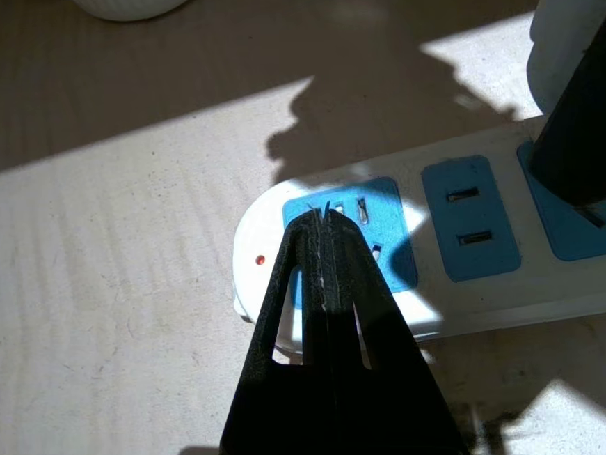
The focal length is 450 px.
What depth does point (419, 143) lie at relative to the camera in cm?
18.3

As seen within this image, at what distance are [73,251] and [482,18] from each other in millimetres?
202

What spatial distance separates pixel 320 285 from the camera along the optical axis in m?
0.10

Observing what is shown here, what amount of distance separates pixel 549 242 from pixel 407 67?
0.368 ft

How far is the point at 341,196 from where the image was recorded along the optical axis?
5.18 inches

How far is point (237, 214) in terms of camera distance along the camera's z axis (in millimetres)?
182

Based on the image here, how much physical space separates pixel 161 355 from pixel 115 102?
4.86 inches

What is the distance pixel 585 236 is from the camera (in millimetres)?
110

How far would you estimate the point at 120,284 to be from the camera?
177 millimetres

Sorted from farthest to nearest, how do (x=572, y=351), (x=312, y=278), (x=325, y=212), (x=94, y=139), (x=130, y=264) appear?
1. (x=94, y=139)
2. (x=130, y=264)
3. (x=572, y=351)
4. (x=325, y=212)
5. (x=312, y=278)

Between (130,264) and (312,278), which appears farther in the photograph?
(130,264)

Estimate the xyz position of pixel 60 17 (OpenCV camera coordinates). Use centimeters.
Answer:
(-13.1, -11.3, 24.0)

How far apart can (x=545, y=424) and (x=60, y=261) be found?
188mm

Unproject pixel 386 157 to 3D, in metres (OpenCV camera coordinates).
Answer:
(0.024, -0.020, 0.133)

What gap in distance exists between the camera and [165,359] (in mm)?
164

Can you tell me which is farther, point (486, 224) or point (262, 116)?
point (262, 116)

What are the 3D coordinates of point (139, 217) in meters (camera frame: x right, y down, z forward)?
(-0.069, -0.004, 0.187)

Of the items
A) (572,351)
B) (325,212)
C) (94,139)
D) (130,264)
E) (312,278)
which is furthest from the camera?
(94,139)

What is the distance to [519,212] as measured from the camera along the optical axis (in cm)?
11.8

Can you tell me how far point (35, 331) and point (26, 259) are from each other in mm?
33

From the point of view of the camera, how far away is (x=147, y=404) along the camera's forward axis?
15.9cm

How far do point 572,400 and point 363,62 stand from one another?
150 mm

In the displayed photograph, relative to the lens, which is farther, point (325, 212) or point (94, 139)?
point (94, 139)
